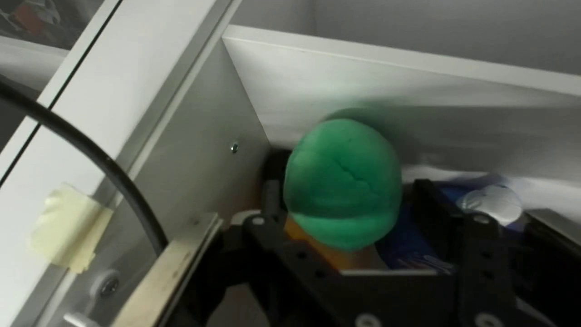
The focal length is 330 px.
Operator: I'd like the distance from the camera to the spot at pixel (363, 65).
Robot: 14.6 centimeters
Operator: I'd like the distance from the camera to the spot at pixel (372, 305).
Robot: 7.3 centimeters
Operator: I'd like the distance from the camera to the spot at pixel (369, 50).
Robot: 14.5 centimeters
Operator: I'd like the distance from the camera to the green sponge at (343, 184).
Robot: 15.6 centimeters
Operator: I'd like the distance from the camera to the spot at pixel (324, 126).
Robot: 17.3 centimeters
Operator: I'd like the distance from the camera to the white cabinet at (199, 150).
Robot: 17.8 centimeters
